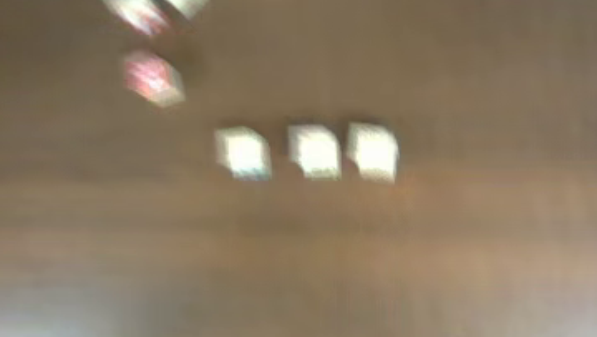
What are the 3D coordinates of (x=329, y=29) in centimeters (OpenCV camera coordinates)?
(2.8, -12.5, 48.5)

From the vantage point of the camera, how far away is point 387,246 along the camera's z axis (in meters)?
0.457

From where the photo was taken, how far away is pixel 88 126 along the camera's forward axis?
52.5cm

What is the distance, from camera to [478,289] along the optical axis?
1.441ft

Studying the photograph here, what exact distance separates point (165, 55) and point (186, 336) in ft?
0.860

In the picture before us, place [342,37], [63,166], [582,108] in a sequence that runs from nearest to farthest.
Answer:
[582,108] → [342,37] → [63,166]

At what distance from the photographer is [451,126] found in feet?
1.493

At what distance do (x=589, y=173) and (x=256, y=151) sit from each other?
28.0 cm

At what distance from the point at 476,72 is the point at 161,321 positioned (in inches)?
14.01

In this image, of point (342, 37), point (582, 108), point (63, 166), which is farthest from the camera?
point (63, 166)

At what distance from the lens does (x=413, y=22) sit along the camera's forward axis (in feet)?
1.541

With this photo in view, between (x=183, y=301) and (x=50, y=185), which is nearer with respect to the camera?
(x=183, y=301)

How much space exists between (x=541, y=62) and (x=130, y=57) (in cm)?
37.4

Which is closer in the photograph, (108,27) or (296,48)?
(296,48)

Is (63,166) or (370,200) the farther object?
(63,166)

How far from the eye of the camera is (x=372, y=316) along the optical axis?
45.4 cm

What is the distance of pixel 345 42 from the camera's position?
0.481 meters

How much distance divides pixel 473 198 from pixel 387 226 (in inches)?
2.96

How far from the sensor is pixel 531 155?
0.440m

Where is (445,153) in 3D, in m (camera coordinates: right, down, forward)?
(0.124, -0.013, 0.454)

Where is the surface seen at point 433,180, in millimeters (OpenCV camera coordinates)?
(114, 10, 454)

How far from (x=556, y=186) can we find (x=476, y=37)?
0.141 meters

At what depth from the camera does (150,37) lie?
52.0 cm
